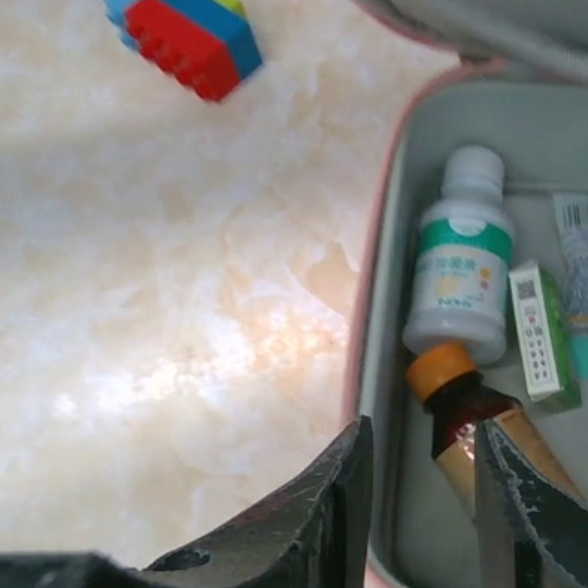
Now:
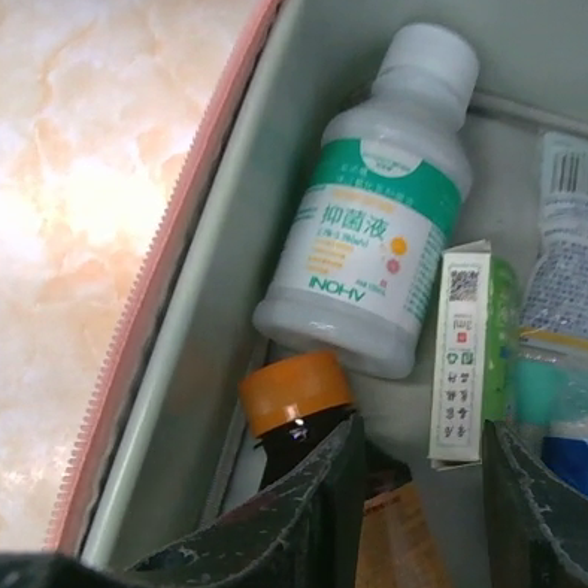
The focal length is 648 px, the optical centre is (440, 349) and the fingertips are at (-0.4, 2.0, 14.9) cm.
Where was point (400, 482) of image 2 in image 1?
[515, 410]
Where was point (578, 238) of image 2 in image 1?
out of view
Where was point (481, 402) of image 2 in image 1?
[553, 354]
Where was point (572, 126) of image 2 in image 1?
[569, 187]
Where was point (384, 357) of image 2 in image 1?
[489, 339]
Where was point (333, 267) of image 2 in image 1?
[450, 291]
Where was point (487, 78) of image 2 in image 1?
[509, 171]
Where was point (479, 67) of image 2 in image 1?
[504, 165]
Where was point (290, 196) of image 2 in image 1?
[407, 262]
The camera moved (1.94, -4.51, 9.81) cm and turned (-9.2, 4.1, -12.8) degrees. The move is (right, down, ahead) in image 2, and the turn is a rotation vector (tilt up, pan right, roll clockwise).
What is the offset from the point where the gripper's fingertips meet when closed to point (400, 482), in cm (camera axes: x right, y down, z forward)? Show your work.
Same point in image 1: (515, 410)
Lens distortion: small
With the camera's turn undone = (515, 410) rotated by (9.2, -4.1, 12.8) degrees = (465, 316)
Disparity in y = 316 - 482 = -166 px
Pixels from centre = 316 - 349 = -33 px
Depth = (focal length * move down - pixels from centre * move ahead) / disparity = (648 * (-4.51) - (-33) * 9.81) / (-166) = (-2922.48 - (-323.73)) / (-166) = -2598.75 / (-166) = 15.7 cm
Right of the camera = (x - centre x) * depth / focal length = (400 - 440) * 15.7 / 648 = -1.0 cm
Down from the camera = (y - centre y) * depth / focal length = (482 - 349) * 15.7 / 648 = 3.2 cm
From the fingertips = (right, down, depth) - fingertips = (-1.0, 3.2, 15.7) - (-0.4, 2.0, 14.9) = (-0.6, 1.2, 0.8) cm
Would the fingertips close on that exact spot? maybe
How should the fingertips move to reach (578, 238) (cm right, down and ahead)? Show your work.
Same point in image 1: out of view, so can't triangulate
Estimated depth ~ 20.3 cm
Right of the camera = (x - centre x) * depth / focal length = (578 - 440) * 20.3 / 648 = 4.3 cm
Down from the camera = (y - centre y) * depth / focal length = (238 - 349) * 20.3 / 648 = -3.5 cm
From the fingertips = (right, down, depth) - fingertips = (4.3, -3.5, 20.3) - (-0.4, 2.0, 14.9) = (4.7, -5.5, 5.4) cm
Would the fingertips close on that exact spot? no
